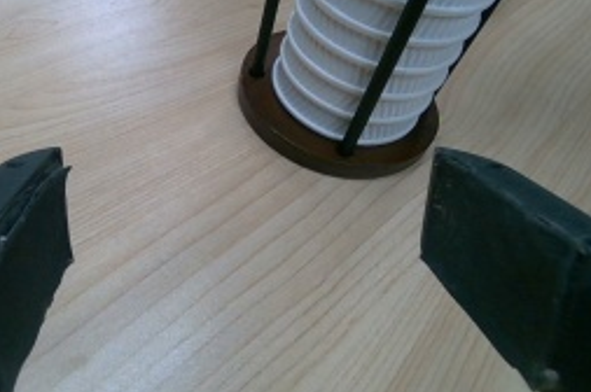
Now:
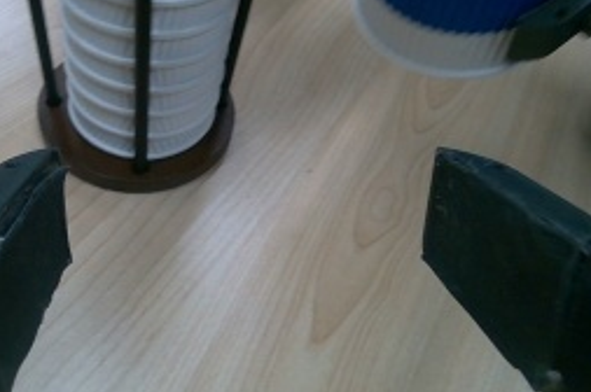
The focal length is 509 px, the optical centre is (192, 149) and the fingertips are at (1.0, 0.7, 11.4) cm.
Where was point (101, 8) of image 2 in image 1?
out of view
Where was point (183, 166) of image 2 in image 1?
[386, 158]
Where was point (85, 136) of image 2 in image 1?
[289, 109]
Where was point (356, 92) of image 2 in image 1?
[562, 119]
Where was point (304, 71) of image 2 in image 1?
[503, 89]
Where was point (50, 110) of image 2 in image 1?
[252, 80]
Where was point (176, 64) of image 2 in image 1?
[429, 44]
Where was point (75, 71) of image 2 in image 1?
[306, 38]
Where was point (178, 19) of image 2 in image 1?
out of view
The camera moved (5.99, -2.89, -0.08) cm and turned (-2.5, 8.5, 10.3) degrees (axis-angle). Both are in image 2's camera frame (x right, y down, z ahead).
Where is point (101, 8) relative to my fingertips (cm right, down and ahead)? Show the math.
Match in image 1: out of view, so can't triangulate
Estimated depth ≈ 19.3 cm
Right of the camera = (x - centre x) * depth / focal length = (101 - 192) * 19.3 / 509 = -3.5 cm
Down from the camera = (y - centre y) * depth / focal length = (8 - 149) * 19.3 / 509 = -5.3 cm
Offset = (right, down, depth) - fingertips = (-3.5, -5.3, 19.3) - (1.0, 0.7, 11.4) = (-4.5, -6.0, 7.9) cm
Is that point where the fingertips would close? no
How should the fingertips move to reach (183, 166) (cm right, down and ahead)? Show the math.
Match in image 1: (386, 158)
Lens distortion: small
Corrected for the turn = (386, 158) rotated by (2.5, -8.5, -10.3) degrees = (301, 109)
Shift in x = 301 - 183 = 118 px
Pixels from centre = 301 - 192 = 109 px
Depth = (focal length * move right - pixels from centre * move ahead) / shift = (509 * 5.99 - 109 * (-0.08)) / 118 = (3048.91 - (-8.72)) / 118 = 3057.63 / 118 = 25.9 cm
Right of the camera = (x - centre x) * depth / focal length = (183 - 192) * 25.9 / 509 = -0.5 cm
Down from the camera = (y - centre y) * depth / focal length = (166 - 149) * 25.9 / 509 = 0.9 cm
Offset = (right, down, depth) - fingertips = (-0.5, 0.9, 25.9) - (1.0, 0.7, 11.4) = (-1.5, 0.2, 14.5) cm
Is that point where the fingertips would close? no
